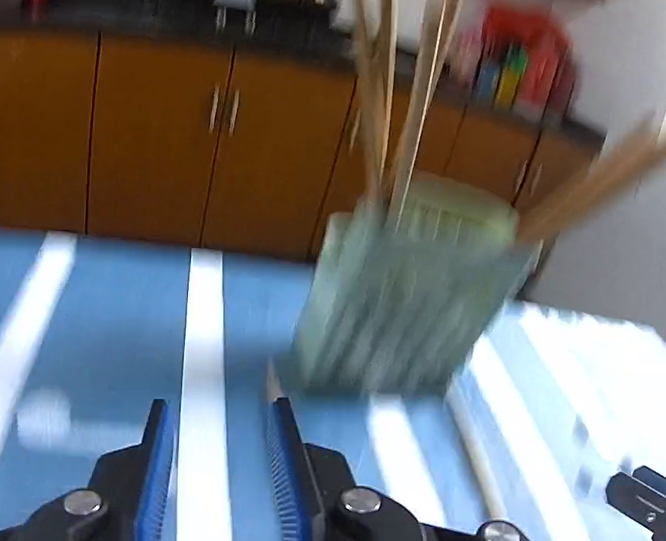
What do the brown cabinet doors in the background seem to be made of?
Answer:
They seem to be made of wood or a wood-look board.
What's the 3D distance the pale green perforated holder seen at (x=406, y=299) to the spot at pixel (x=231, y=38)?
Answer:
116.4 cm
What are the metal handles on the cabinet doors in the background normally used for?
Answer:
Pulling the doors open
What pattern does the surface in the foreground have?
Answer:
It is blue with white stripes.
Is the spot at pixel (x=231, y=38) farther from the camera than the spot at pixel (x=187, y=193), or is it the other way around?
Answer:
The spot at pixel (x=187, y=193)
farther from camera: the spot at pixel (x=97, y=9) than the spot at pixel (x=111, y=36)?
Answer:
Yes
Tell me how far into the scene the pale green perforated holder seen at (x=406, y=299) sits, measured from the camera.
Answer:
27.9 cm
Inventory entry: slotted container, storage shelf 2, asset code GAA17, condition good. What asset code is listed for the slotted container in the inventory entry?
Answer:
GAA17
